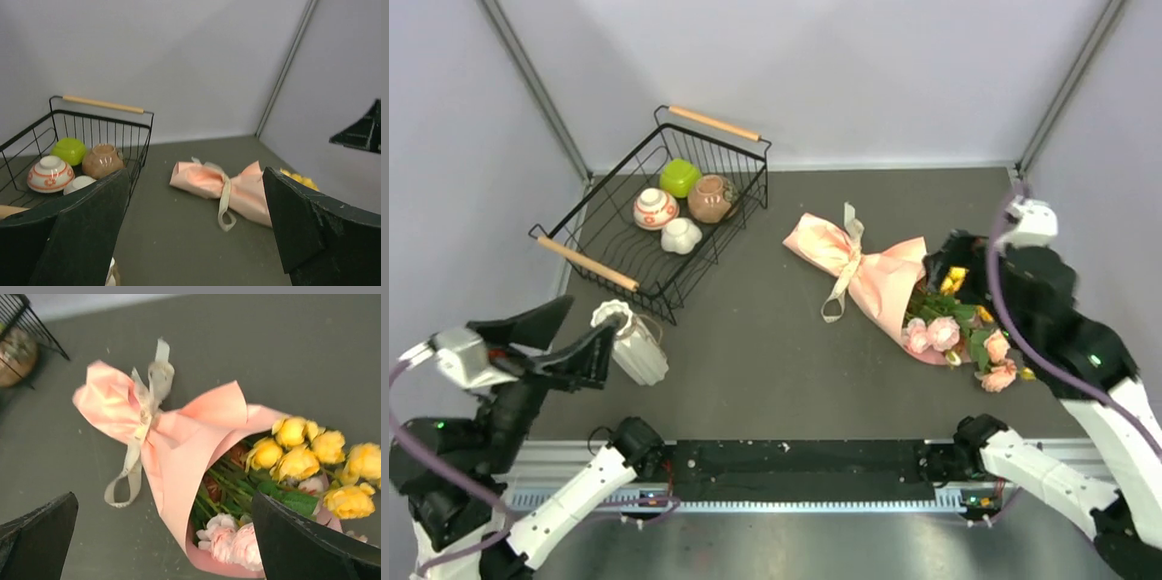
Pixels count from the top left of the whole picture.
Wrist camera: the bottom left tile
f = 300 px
The gap from the gripper tips to the yellow flowers at [322, 460] is around 11.3 inches.
